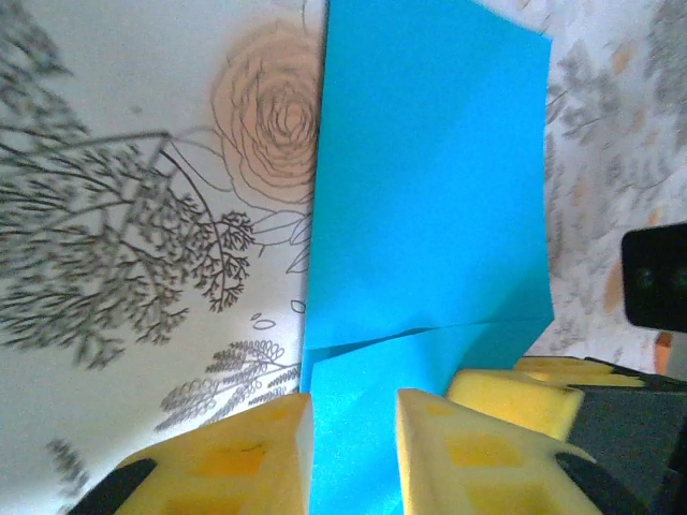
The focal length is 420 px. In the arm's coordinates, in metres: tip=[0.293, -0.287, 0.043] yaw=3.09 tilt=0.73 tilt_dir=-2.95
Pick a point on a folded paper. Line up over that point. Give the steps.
Folded paper: at (429, 193)
Spot straight below the gripper: (289, 364)
Gap right in the picture ≈ 0.050 m
Gap up in the picture ≈ 0.042 m
Picture right, in the arm's axes = (cos(yaw), sin(yaw)) = (cos(3.09), sin(3.09)) = (-0.999, 0.052)
Picture up, in the arm's axes = (-sin(yaw), cos(yaw)) = (-0.052, -0.999)
Move = gap right · picture right + gap up · picture up = 0.050 · (-0.999, 0.052) + 0.042 · (-0.052, -0.999) = (-0.052, -0.039) m
Goal = tip + move = (0.293, -0.287) + (-0.052, -0.039) = (0.241, -0.326) m
Distance to move = √((-0.052)² + (-0.039)²) = 0.065 m
Lined up before moving (within 0.02 m)? 0.065 ≥ 0.02, so no
